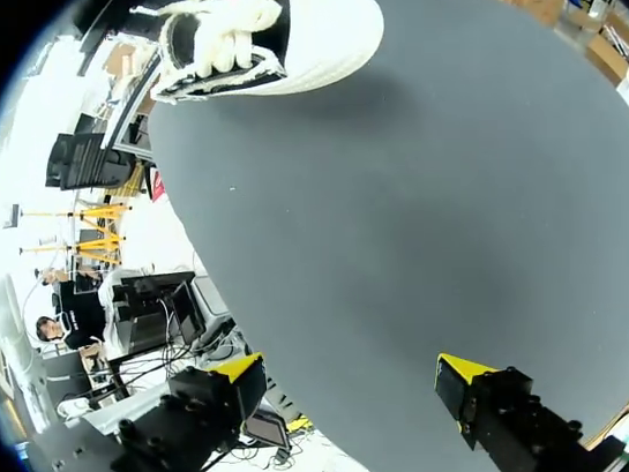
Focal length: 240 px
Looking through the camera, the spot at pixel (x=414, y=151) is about 223 millimeters away.
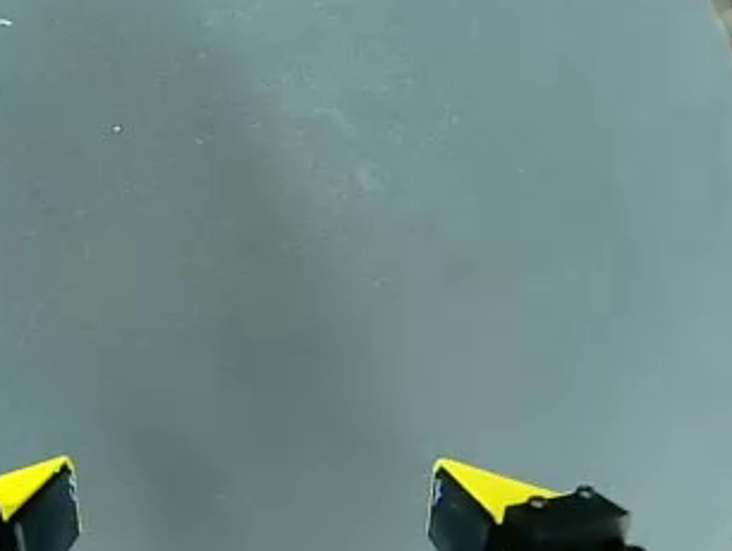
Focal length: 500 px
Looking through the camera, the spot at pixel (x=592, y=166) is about 297 millimeters away.
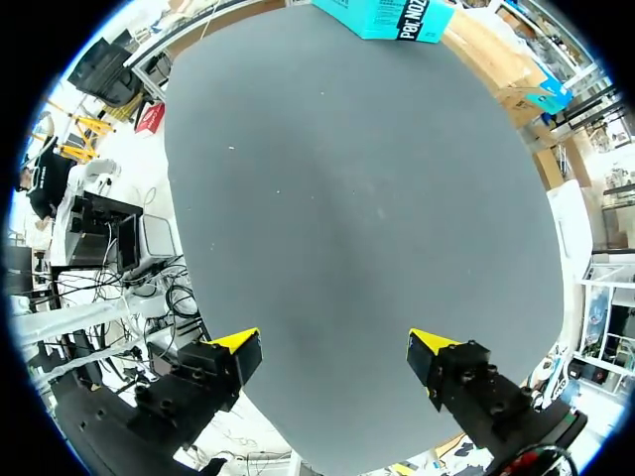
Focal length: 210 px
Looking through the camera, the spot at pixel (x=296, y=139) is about 249 millimeters away.
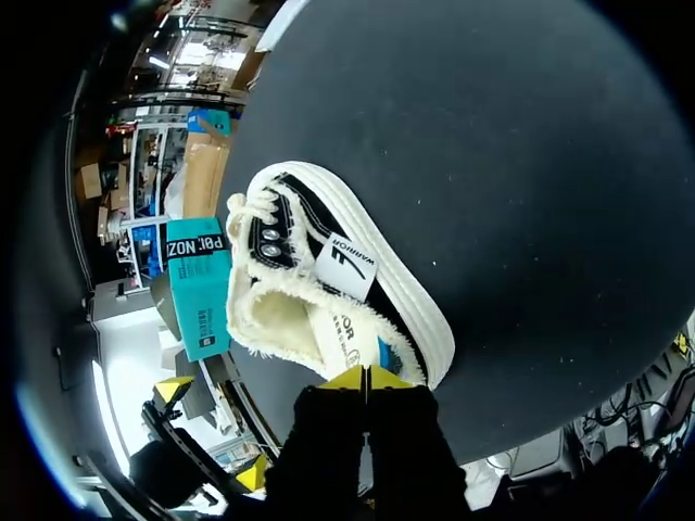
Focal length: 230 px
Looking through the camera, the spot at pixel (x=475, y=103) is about 103 millimeters away.
